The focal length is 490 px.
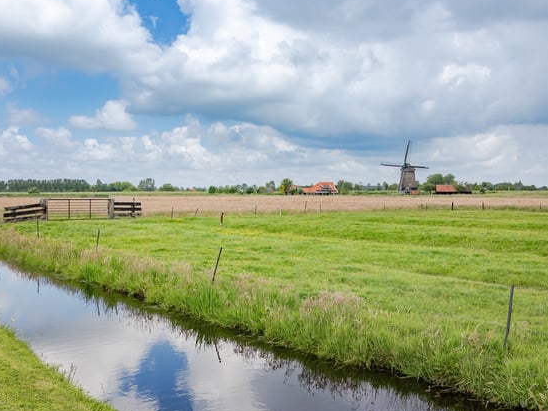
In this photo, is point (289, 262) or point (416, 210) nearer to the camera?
point (289, 262)

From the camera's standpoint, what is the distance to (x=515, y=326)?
11981mm

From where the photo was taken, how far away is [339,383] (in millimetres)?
10922

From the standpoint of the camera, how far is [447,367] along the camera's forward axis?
1058cm

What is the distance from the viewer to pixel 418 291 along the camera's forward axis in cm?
1655

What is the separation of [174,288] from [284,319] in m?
5.15

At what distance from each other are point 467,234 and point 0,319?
26029 millimetres

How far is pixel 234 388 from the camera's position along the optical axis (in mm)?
10502

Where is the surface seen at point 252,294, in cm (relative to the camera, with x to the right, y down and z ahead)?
(-66, 271, 1497)

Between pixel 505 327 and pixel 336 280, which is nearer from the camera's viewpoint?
pixel 505 327

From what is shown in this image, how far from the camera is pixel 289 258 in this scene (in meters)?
23.4

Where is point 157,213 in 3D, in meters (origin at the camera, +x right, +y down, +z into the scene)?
(-12.31, 0.86, 51.20)

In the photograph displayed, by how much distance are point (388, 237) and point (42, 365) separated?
25.0 metres

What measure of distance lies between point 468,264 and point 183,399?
1617 cm

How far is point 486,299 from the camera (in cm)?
1579

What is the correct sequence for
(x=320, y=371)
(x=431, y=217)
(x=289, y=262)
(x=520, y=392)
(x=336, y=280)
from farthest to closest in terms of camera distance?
(x=431, y=217)
(x=289, y=262)
(x=336, y=280)
(x=320, y=371)
(x=520, y=392)

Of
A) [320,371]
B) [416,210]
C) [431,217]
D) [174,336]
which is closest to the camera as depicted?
[320,371]

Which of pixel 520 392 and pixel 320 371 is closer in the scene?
pixel 520 392

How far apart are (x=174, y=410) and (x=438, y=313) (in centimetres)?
778

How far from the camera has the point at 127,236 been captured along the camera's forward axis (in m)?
32.2

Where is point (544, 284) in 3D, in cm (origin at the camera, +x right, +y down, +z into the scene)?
(980, 287, 1855)

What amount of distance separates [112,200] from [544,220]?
124 feet

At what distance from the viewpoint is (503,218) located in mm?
41215
